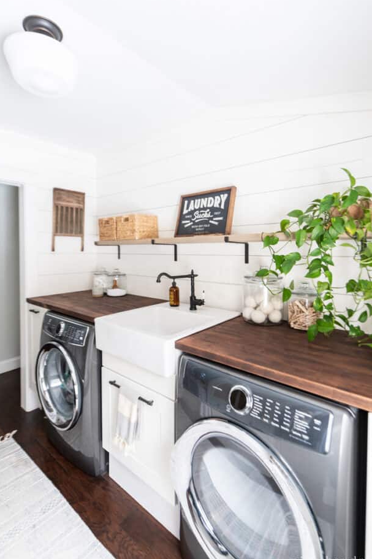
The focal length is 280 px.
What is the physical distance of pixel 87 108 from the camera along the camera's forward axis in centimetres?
185

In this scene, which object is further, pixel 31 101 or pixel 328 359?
pixel 31 101

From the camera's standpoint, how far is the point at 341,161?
1.36 meters

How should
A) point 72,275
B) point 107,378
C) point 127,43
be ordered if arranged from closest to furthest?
1. point 127,43
2. point 107,378
3. point 72,275

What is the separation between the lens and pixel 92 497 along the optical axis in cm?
169

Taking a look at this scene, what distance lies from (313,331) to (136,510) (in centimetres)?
138

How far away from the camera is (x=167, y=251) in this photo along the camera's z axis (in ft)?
7.26

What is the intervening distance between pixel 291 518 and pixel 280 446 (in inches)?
8.9

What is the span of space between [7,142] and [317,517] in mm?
2868

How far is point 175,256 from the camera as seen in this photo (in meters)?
2.14

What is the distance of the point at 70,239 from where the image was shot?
2702 millimetres

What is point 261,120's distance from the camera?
5.34 ft

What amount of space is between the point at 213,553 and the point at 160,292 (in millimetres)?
1538

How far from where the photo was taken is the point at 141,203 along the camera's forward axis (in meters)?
2.40

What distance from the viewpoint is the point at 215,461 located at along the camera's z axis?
112 cm

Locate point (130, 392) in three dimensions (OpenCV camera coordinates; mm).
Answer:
(-285, 575, 1501)

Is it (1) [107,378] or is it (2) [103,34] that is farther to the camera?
(1) [107,378]

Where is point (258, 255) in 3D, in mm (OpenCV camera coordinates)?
(439, -148, 1705)

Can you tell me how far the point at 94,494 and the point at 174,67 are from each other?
2371mm

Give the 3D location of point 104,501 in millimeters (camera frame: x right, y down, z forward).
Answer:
(-452, 1228, 1665)

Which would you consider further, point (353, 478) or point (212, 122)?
point (212, 122)

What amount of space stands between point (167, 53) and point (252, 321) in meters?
1.39

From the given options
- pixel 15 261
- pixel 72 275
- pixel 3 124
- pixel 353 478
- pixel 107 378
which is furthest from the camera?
pixel 15 261
